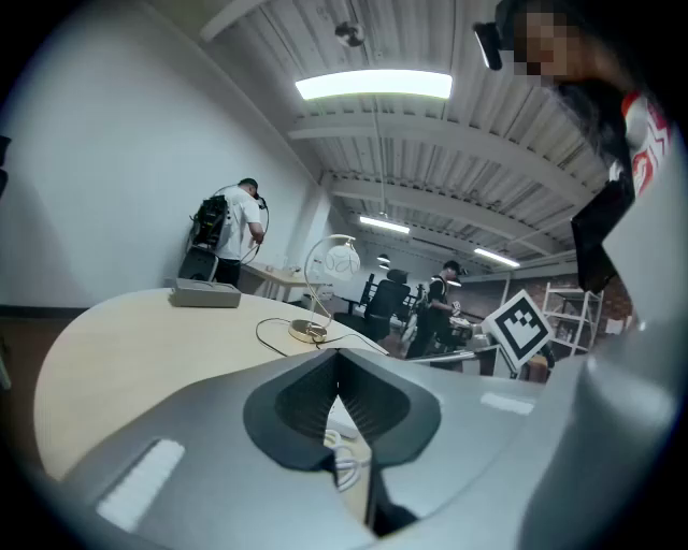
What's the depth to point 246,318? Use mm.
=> 470mm
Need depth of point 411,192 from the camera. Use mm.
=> 2817mm
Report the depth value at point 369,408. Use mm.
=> 75mm
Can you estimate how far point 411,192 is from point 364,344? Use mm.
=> 3109mm
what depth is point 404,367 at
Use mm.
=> 74mm
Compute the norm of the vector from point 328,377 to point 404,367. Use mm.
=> 50mm
